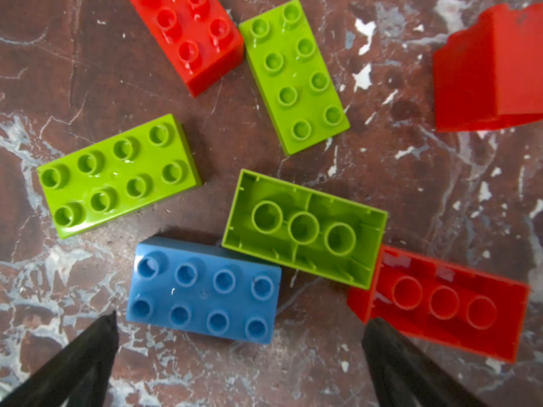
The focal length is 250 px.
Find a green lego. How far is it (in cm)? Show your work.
Position in the image: (130, 170)
Edge pixels: (47, 203), (188, 148)
Size in pixels = sqrt((188 - 47)**2 + (203 - 148)**2) = 151 px
Actual size ~ 6.4 cm
Distance = focal length * actual size / size in pixels = 250 * 6.4 / 151 = 10.6 cm
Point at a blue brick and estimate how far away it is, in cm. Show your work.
Position in the image: (203, 289)
Edge pixels: (132, 277), (276, 301)
Size in pixels = sqrt((276 - 132)**2 + (301 - 277)**2) = 146 px
Actual size ~ 6.2 cm
Distance = focal length * actual size / size in pixels = 250 * 6.2 / 146 = 10.6 cm
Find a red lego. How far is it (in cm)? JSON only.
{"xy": [192, 28], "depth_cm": 11.2}
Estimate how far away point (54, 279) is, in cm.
12.9
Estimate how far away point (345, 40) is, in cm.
13.0
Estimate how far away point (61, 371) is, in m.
0.067
